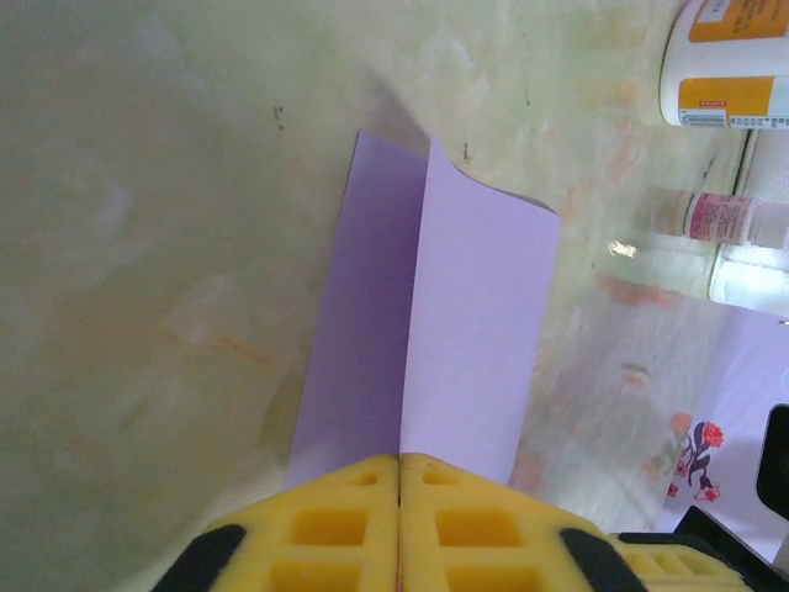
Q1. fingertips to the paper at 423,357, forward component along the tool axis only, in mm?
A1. Around 29 millimetres

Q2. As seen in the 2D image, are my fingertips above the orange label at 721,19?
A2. No

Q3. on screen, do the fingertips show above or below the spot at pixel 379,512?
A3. Above

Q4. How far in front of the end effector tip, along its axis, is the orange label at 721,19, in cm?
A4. Around 14.6 centimetres

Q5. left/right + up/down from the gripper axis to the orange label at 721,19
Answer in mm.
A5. Right 122 millimetres, up 75 millimetres

